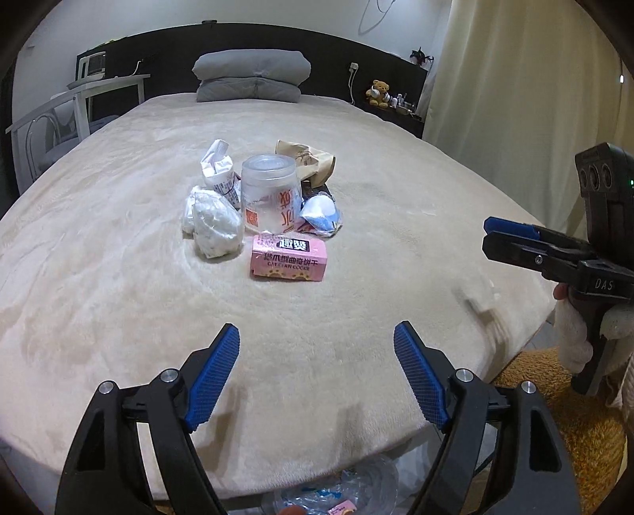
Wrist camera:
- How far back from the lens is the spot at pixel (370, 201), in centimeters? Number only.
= 35.6
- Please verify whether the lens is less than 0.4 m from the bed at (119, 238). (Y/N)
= Y
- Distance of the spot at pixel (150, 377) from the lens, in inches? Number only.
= 5.1
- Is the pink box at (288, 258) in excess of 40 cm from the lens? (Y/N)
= N
